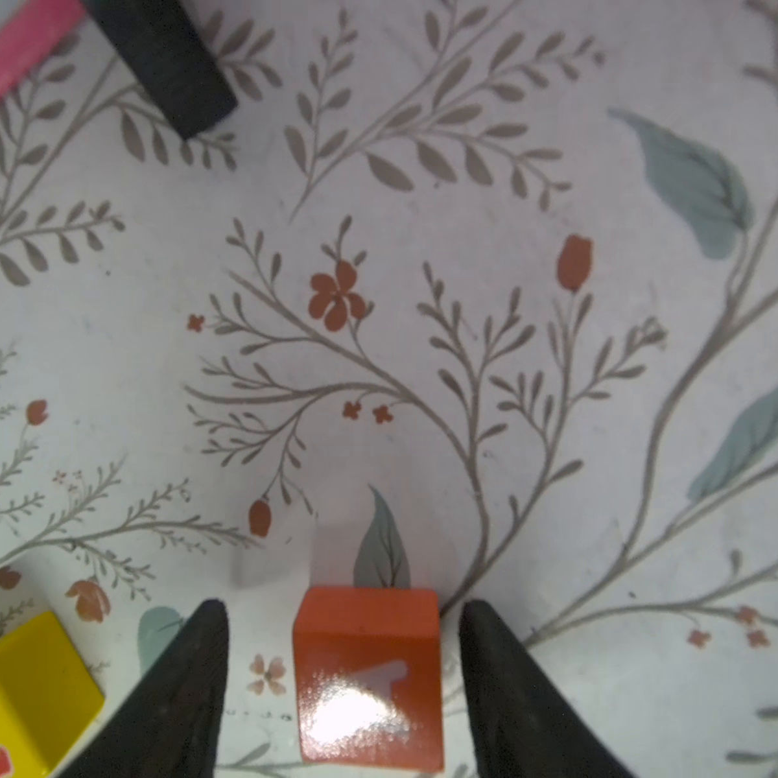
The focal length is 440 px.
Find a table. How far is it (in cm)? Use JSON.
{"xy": [400, 168], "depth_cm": 8.9}
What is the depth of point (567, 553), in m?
0.09
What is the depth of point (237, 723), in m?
0.11
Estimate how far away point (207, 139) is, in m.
0.09
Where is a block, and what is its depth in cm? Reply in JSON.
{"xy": [366, 673], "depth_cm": 8.6}
